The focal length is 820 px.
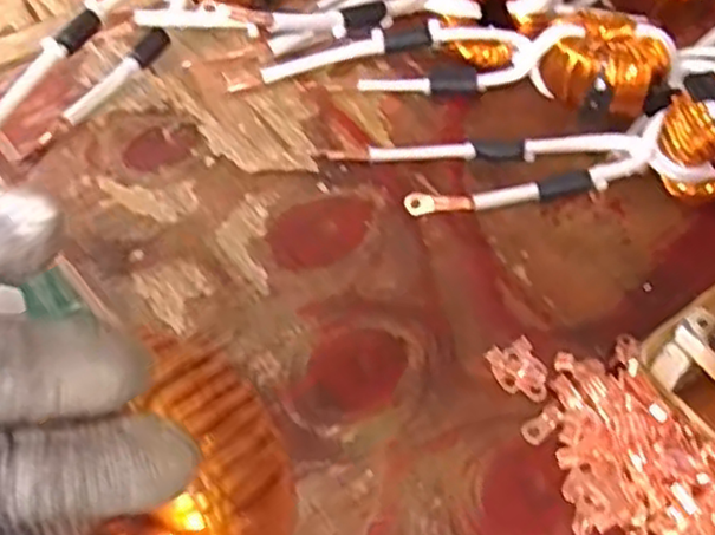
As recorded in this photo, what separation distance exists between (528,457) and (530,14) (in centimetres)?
28.4

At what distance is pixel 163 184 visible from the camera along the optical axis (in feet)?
1.610

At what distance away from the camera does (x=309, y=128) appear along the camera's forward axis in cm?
52.2

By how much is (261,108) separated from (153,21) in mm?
84

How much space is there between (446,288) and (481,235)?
0.046 m

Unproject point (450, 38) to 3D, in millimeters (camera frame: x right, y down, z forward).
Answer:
(58, -142, 509)

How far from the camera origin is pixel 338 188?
49.1 centimetres

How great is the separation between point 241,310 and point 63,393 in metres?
0.293

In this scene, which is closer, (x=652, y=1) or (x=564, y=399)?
(x=564, y=399)

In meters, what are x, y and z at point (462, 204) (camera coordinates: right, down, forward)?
(0.060, -0.036, 0.465)

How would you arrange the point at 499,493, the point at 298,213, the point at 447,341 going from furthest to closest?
the point at 298,213 > the point at 447,341 > the point at 499,493

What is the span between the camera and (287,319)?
43.5 cm

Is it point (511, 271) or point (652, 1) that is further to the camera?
point (652, 1)

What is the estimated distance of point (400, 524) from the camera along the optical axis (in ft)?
1.219

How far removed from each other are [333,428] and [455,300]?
0.329 feet

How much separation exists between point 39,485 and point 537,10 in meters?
0.455

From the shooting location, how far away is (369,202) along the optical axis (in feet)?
1.597

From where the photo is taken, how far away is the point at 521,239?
1.562ft

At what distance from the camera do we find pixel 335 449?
0.393m

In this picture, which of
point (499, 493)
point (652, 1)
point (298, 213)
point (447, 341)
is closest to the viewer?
point (499, 493)

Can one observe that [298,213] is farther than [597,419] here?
Yes

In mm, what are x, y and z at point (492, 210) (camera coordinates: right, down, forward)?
(80, -34, 480)

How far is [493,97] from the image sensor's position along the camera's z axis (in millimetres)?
535
